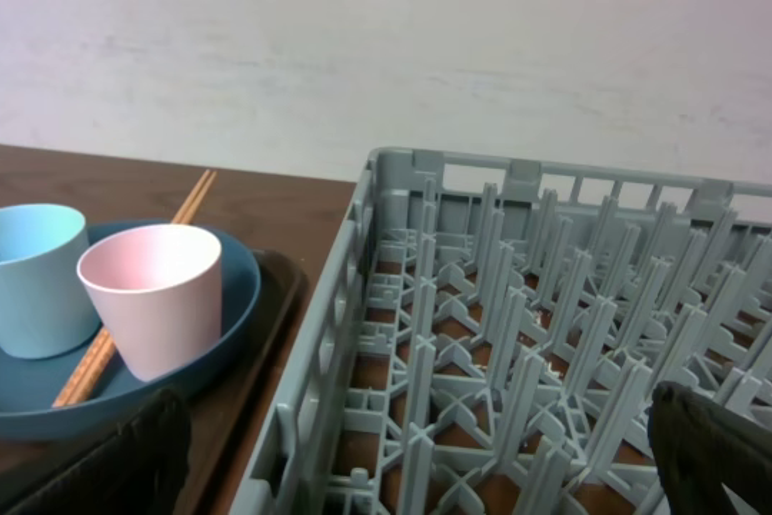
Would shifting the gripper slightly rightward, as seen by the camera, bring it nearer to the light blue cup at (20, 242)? no
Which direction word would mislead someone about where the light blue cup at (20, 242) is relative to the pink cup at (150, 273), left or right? right
